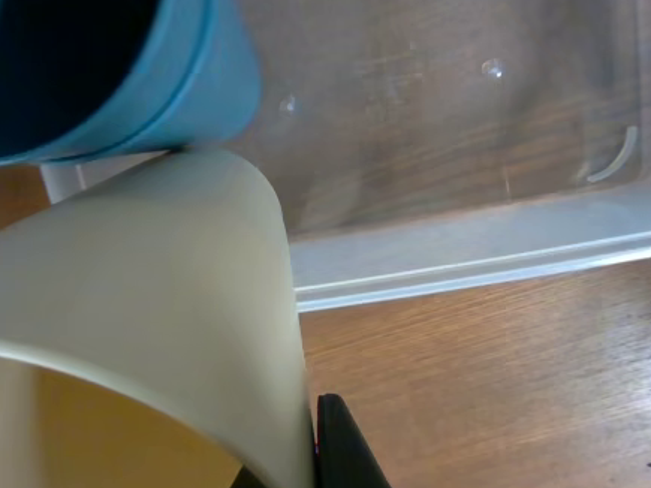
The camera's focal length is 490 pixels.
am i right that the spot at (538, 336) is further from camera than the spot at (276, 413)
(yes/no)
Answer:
yes
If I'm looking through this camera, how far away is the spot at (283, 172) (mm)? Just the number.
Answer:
299
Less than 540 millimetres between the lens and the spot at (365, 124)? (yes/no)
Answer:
yes
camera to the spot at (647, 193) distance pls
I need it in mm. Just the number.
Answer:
287
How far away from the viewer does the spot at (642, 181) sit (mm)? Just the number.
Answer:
290
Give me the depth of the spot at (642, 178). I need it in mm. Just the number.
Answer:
290
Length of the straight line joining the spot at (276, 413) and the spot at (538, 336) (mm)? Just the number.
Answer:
282
